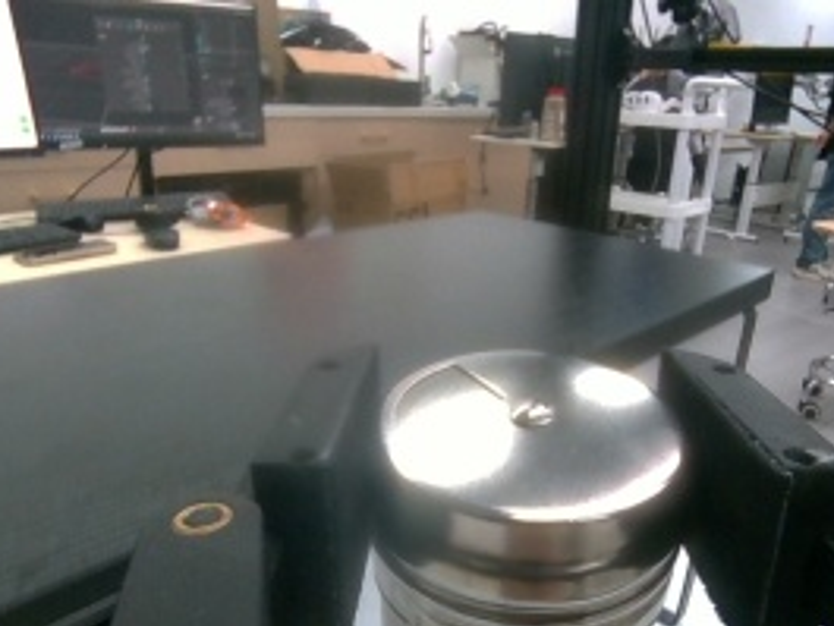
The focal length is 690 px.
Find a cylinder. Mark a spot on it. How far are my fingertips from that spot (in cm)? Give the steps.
Where the fingertips would meet: pixel (509, 424), depth ≈ 11.4 cm
Cylinder: pixel (527, 552), depth ≈ 6.6 cm
Ahead = object depth − fingertip depth = 6.6 − 11.4 = -4.8 cm
Right of the fingertips ≈ -0.2 cm
Down from the fingertips ≈ 0.9 cm
Total distance = √(ahead² + right² + down²) = √((-4.8)² + (-0.2)² + 0.9²) = 4.9 cm
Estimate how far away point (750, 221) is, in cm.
499.0
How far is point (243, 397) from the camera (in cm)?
19.1
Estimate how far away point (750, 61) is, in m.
1.156
